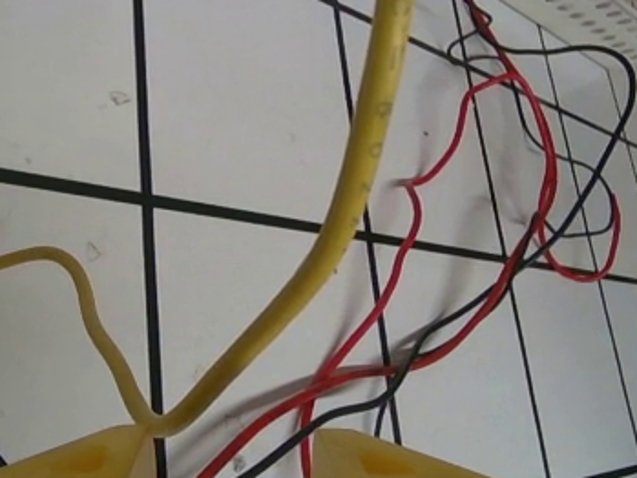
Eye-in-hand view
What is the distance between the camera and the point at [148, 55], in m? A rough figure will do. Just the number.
0.22
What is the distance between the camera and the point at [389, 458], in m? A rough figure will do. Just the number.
0.08
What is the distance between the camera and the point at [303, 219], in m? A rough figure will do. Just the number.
0.25
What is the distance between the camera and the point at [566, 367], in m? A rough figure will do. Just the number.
0.37
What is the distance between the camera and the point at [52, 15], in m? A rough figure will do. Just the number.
0.19
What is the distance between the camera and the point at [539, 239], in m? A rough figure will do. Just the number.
0.37
